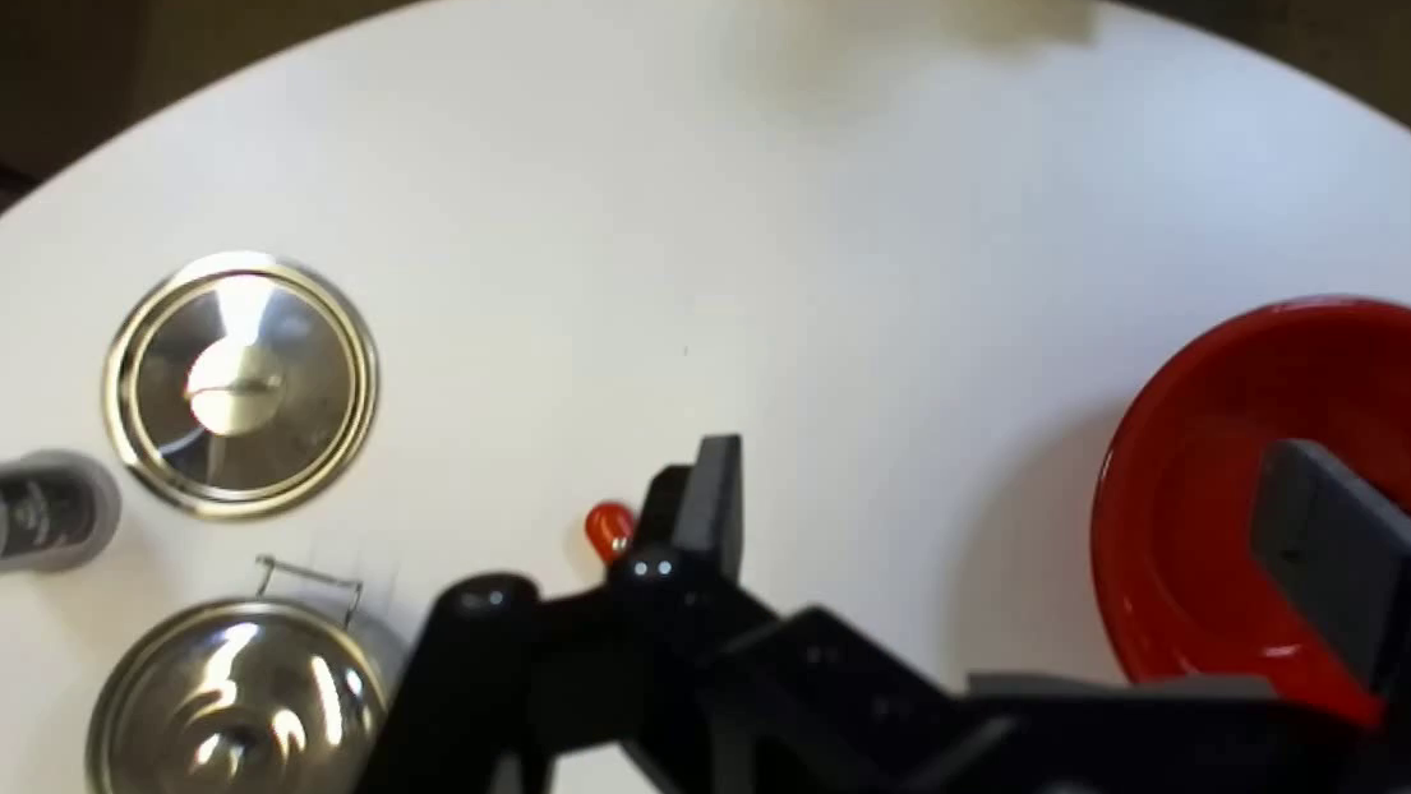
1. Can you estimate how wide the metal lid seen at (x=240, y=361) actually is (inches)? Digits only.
4.0
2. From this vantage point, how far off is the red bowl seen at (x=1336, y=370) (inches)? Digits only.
13.1
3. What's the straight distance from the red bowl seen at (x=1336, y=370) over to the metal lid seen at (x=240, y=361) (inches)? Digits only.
15.9
